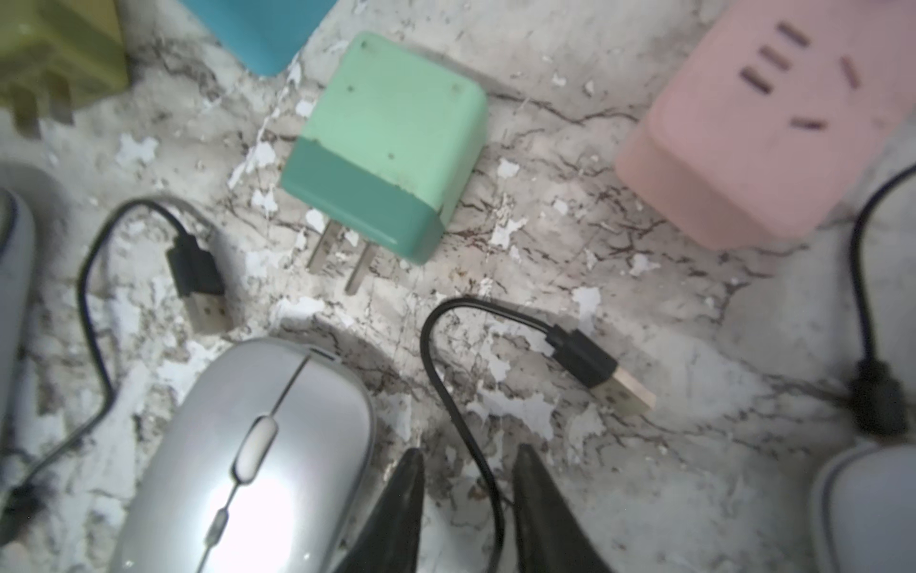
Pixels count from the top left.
The gripper needs to line up with the green charger located at 386,148; what side-to-side move does that take?
Left by 1.9 cm.
What left/right and up/down correction puts the pink power strip located at 769,123 dead ahead of the jaws?
Right by 7.1 cm, up by 8.6 cm.
How far is it, along the gripper's heading, from the fingertips to the pink power strip located at 769,123?
2.0 cm.
What is the depth gap between the gripper fingertips and the green charger located at 386,148, along the approach direction only?
2.4 cm.
